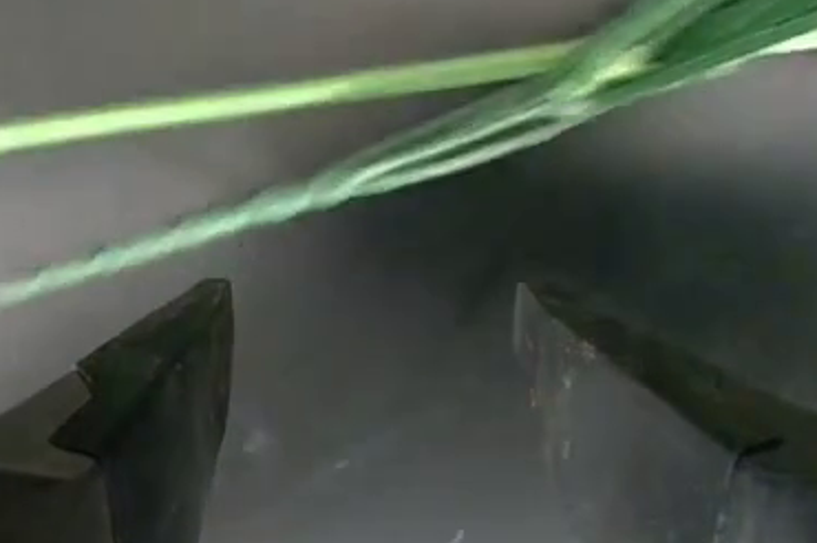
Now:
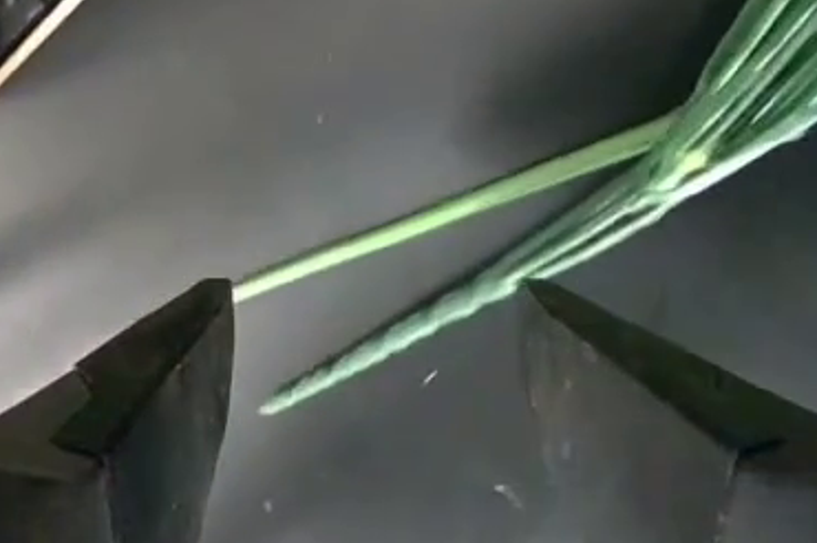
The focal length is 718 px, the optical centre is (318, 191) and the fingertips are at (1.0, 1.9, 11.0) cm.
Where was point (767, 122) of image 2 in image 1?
[712, 41]
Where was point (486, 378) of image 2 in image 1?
[283, 297]
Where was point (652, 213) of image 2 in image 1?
[543, 129]
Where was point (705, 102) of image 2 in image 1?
[659, 0]
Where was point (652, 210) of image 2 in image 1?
[545, 126]
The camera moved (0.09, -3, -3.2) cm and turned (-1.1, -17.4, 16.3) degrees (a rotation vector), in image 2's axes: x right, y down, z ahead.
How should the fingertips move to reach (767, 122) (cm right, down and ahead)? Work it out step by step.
In image 1: (712, 41)
Lens distortion: small
Without the rotation = (712, 41) rotated by (1.1, 17.4, -16.3) degrees = (982, -180)
Parallax in y = -180 - 122 = -302 px
Pixels from centre = -180 - 191 = -371 px
Depth = (focal length · move down - pixels from centre · move ahead) / parallax = (718 · (-3) - (-371) · (-3.2)) / (-302) = (-2154 - 1187.2) / (-302) = -3341.2 / (-302) = 11.1 cm
Right of the camera = (x - centre x) · depth / focal length = (767 - 318) · 11.1 / 718 = 6.9 cm
Down from the camera = (y - centre y) · depth / focal length = (122 - 191) · 11.1 / 718 = -1.1 cm
From the fingertips = (right, down, depth) - fingertips = (6.9, -1.1, 11.1) - (1.0, 1.9, 11.0) = (5.9, -3.0, 0.1) cm
If I closed now, would that point be between the fingertips? no
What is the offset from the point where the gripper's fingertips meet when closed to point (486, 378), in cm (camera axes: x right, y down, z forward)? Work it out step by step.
In image 1: (283, 297)
Lens distortion: small
Without the rotation = (283, 297) rotated by (1.1, 17.4, -16.3) degrees = (533, 261)
Parallax in y = 261 - 378 = -117 px
Pixels from centre = 261 - 191 = 70 px
Depth = (focal length · move down - pixels from centre · move ahead) / parallax = (718 · (-3) - 70 · (-3.2)) / (-117) = (-2154 - (-224)) / (-117) = -1930 / (-117) = 16.5 cm
Right of the camera = (x - centre x) · depth / focal length = (486 - 318) · 16.5 / 718 = 3.9 cm
Down from the camera = (y - centre y) · depth / focal length = (378 - 191) · 16.5 / 718 = 4.3 cm
From the fingertips = (right, down, depth) - fingertips = (3.9, 4.3, 16.5) - (1.0, 1.9, 11.0) = (2.9, 2.4, 5.5) cm
If I closed now, would that point be between the fingertips? no
